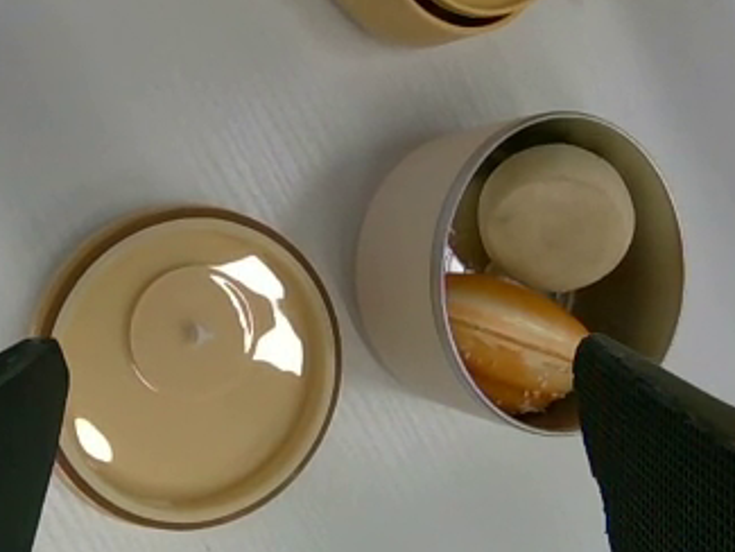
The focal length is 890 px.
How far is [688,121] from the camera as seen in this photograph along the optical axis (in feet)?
1.433

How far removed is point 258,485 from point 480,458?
107 mm

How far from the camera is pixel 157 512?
0.982 ft

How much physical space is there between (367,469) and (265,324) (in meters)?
0.078

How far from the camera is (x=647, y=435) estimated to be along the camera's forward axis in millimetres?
120

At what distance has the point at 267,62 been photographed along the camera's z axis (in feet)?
1.072

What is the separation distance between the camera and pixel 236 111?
12.65 inches

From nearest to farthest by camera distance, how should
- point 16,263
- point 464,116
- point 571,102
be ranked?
point 16,263 < point 464,116 < point 571,102

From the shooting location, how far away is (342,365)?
33.3 centimetres

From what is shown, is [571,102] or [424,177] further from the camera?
[571,102]

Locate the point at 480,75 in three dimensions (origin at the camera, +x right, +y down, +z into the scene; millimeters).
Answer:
(47, -85, 375)

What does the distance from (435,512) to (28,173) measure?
211mm

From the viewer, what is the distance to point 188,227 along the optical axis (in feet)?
0.984

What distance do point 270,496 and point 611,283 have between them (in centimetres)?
15.9

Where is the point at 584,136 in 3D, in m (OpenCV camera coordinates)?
(0.081, -0.053, 0.337)

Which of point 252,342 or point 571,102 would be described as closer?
point 252,342

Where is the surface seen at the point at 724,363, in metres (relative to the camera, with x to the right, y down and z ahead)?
(0.178, 0.043, 0.455)

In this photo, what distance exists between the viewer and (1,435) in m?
0.119

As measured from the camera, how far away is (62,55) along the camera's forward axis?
290 millimetres

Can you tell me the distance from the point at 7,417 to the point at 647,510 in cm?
8.9

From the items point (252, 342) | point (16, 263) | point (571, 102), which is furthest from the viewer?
point (571, 102)

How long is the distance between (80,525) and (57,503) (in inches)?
0.46

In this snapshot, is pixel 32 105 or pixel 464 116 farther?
pixel 464 116
